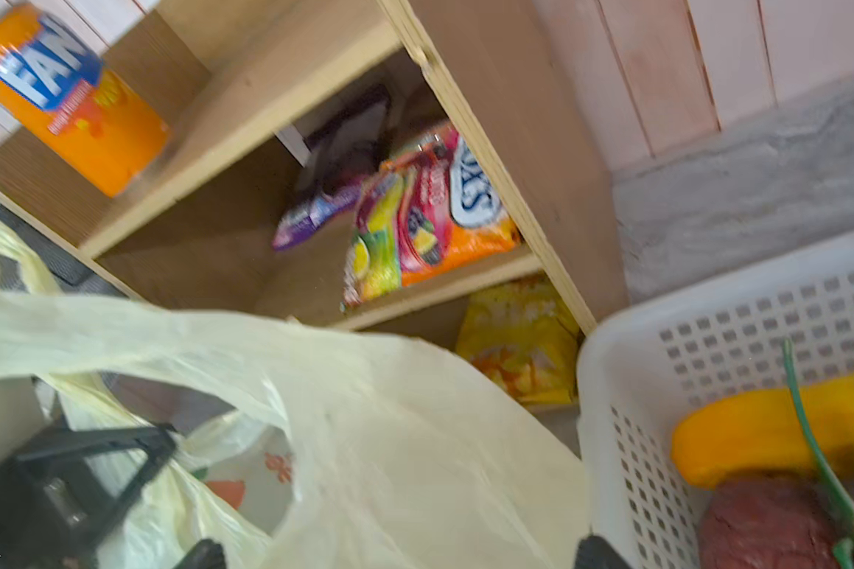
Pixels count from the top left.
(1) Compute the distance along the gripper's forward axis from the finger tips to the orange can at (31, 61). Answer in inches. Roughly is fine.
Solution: 10
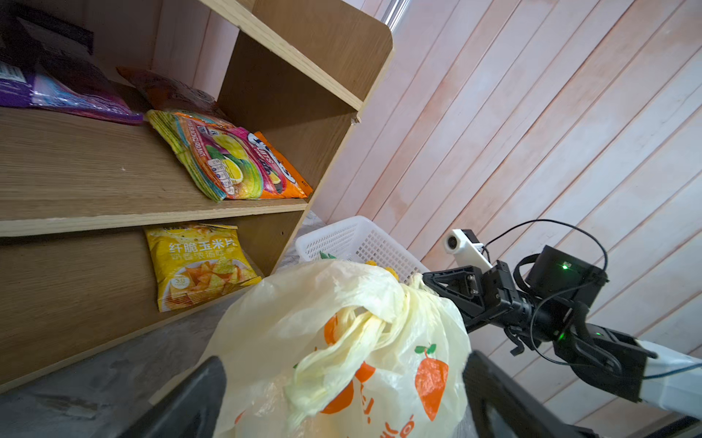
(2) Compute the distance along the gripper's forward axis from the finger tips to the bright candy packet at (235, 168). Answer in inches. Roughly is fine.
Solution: 8
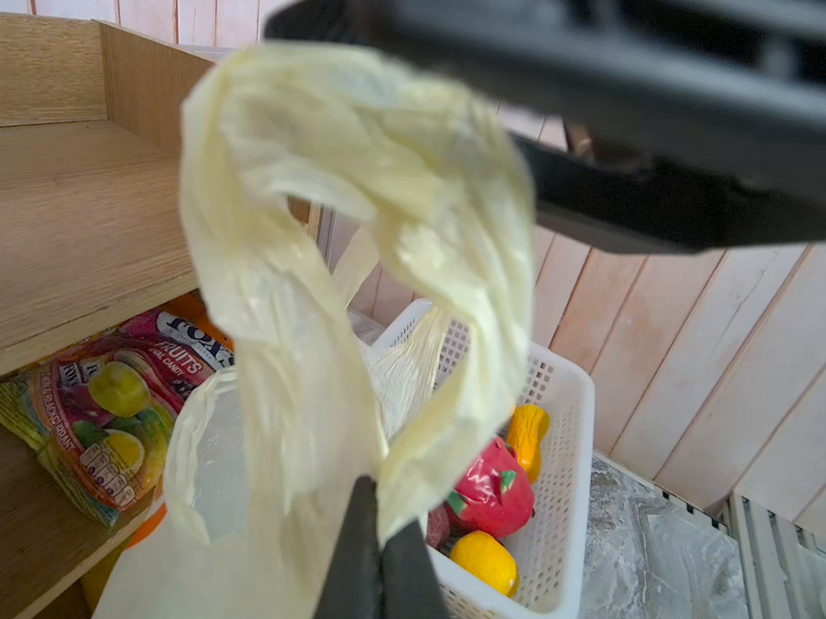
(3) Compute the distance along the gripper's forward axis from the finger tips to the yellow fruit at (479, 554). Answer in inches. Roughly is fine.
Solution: 7
